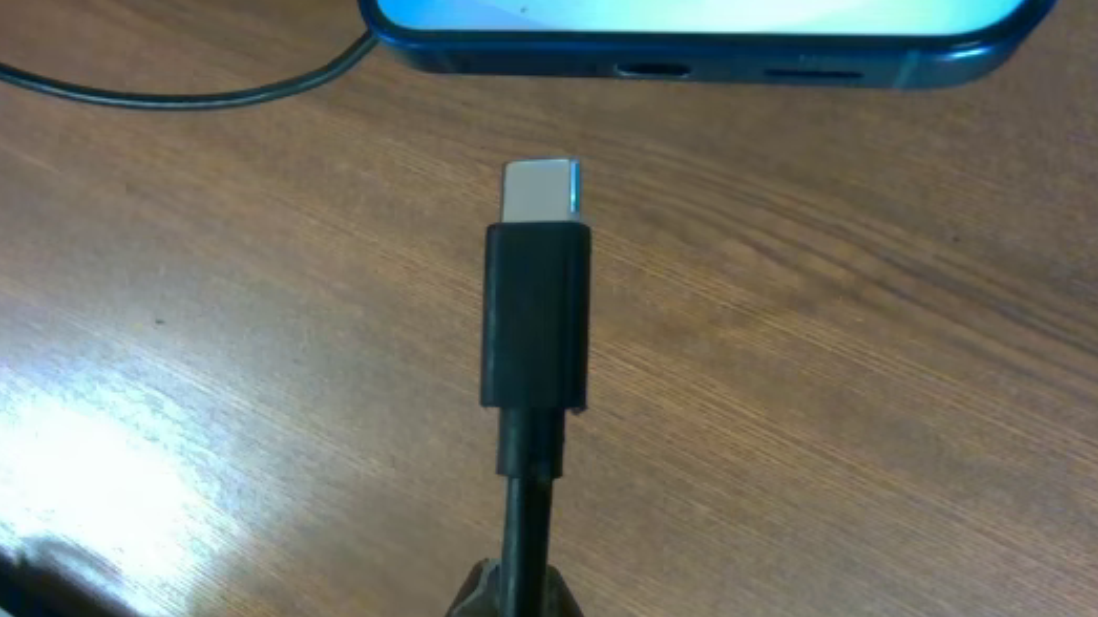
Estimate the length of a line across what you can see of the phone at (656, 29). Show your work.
True size ≈ 6.9 cm
Opposite edges: (374, 29), (1031, 29)
Apparent size = 1031 - 374 = 657 px
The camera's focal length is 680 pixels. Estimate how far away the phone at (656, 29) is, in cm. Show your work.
Depth = focal length * true size / apparent size = 680 * 6.9 / 657 = 7.1 cm
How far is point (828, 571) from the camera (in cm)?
29.8
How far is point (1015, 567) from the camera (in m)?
0.283
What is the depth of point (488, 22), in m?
0.078
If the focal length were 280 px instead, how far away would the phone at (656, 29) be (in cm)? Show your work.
Depth = focal length * true size / apparent size = 280 * 6.9 / 657 = 2.9 cm
